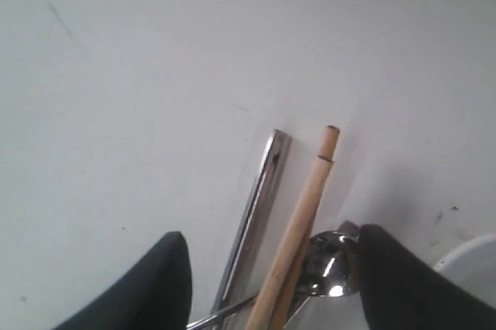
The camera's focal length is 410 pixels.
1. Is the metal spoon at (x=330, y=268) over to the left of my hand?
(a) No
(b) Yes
(a) No
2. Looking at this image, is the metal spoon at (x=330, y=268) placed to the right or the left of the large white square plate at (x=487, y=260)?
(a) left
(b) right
(a) left
